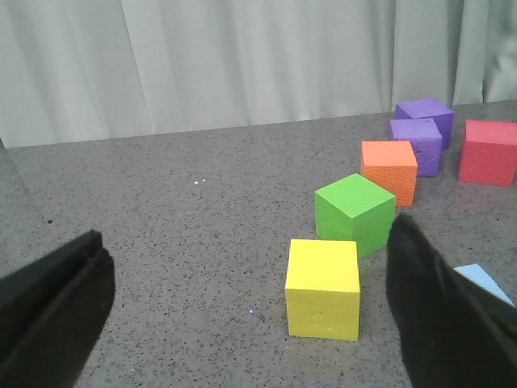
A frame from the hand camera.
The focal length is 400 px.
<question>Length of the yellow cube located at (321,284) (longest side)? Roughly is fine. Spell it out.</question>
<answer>Eight centimetres.</answer>
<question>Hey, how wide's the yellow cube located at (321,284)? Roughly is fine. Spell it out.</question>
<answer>Six centimetres.</answer>
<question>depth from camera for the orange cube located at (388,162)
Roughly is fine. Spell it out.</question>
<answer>Forty-seven centimetres.</answer>
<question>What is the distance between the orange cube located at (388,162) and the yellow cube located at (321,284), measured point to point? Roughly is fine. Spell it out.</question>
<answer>Twenty-one centimetres.</answer>
